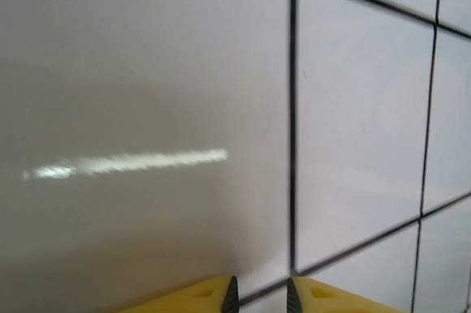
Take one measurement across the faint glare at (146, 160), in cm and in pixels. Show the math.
True size ~ 4.7 cm
Edge pixels: (22, 173), (227, 152)
Size in pixels = sqrt((227 - 22)**2 + (173 - 152)**2) = 206 px
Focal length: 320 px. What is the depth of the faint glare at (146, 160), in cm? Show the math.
Distance = focal length * true size / size in pixels = 320 * 4.7 / 206 = 7.3 cm
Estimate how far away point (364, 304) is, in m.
0.072
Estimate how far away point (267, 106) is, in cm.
9.6
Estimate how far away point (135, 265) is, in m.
0.077
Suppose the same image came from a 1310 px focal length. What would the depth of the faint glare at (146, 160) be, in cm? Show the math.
Distance = focal length * true size / size in pixels = 1310 * 4.7 / 206 = 29.9 cm
